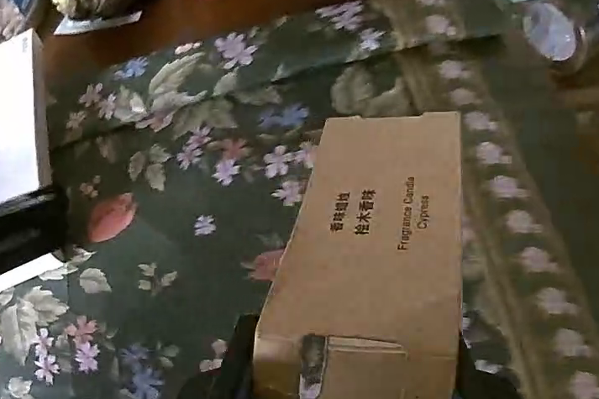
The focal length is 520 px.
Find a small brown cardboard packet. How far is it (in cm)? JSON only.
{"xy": [362, 315], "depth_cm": 9.8}
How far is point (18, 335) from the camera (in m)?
0.201
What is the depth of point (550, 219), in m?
0.205
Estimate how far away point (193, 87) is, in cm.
25.1
